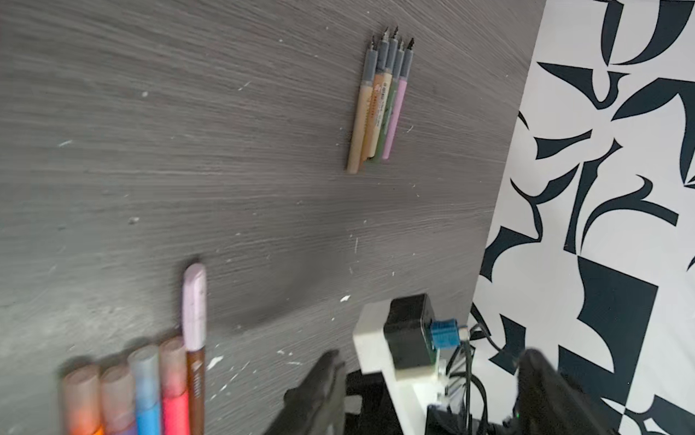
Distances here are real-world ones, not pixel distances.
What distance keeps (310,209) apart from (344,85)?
111mm

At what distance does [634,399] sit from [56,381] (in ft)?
2.49

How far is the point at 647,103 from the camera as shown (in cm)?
53.0

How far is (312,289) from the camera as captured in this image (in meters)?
0.39

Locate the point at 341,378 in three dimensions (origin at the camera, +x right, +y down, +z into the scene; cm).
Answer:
(0.0, 3.7, 10.0)

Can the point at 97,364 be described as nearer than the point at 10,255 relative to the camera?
No

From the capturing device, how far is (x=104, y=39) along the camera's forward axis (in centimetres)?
21.7

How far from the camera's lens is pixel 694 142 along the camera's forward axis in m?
0.49

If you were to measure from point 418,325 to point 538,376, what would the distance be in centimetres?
14.4

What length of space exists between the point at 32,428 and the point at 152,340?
6.1 centimetres

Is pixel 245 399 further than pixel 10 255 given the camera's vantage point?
Yes

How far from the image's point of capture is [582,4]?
58.8 cm

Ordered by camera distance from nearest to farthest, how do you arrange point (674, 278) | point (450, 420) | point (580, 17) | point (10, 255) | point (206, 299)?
point (10, 255), point (450, 420), point (206, 299), point (674, 278), point (580, 17)

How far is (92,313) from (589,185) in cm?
69.7

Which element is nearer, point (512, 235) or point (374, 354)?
point (374, 354)

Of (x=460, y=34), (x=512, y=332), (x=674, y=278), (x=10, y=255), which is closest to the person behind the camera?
(x=10, y=255)

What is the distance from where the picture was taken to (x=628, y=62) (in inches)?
21.44

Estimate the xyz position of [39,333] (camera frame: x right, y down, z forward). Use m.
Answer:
(-0.160, 0.055, 0.252)

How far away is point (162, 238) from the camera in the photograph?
0.28 m

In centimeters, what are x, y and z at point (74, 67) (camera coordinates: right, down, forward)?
(-13.5, -7.4, 21.5)

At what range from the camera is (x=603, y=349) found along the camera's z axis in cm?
61.1

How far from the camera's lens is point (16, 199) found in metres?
0.22

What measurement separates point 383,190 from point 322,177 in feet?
0.30
